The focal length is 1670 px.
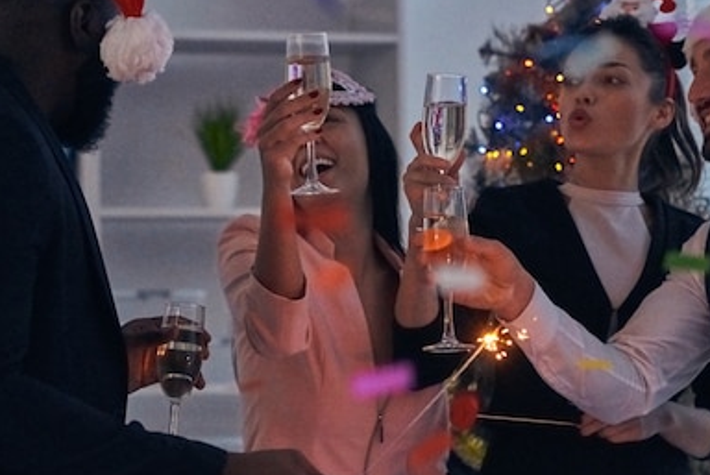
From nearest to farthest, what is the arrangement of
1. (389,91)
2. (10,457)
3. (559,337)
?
(10,457)
(559,337)
(389,91)

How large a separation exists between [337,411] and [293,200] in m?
0.35

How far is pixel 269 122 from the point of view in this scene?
96.5 inches

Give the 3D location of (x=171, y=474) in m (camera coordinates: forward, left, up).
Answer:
(2.04, 0.22, -0.29)

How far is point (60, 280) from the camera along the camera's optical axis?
6.71 feet

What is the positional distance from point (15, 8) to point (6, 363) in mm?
507

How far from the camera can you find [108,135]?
15.1 ft

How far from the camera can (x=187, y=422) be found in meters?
4.65

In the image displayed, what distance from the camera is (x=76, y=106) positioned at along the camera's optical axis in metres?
2.23

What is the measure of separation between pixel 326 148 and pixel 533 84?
1523 millimetres

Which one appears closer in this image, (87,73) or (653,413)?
(87,73)

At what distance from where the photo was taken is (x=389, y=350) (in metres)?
2.73

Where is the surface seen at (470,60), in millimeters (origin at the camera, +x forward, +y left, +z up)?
(5020, -348, 535)

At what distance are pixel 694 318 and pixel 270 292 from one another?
72cm

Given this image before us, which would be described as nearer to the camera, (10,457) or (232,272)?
(10,457)

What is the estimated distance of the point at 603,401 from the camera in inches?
105

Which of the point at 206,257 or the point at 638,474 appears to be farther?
the point at 206,257

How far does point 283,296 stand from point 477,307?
360 mm

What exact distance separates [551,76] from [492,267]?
1.62 meters

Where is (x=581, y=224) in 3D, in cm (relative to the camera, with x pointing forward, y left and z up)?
(294, -40, 2)

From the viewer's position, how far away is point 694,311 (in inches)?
108

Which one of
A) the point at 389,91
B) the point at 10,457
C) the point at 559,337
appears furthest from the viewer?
the point at 389,91

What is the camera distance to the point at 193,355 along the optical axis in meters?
2.53
